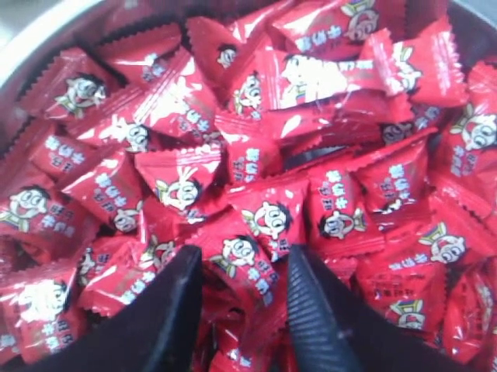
Q: Would you say the steel bowl @ <71, 22> is left or right of the gripper? Answer in a sentence.
A: To reach the steel bowl @ <71, 22>, the hand has to go left.
Q: How far in front of the end effector tip, along its axis, is the steel bowl @ <71, 22>? Answer in a sentence.
A: Along the tool axis, the steel bowl @ <71, 22> sits beyond the tool tip by 30 mm.
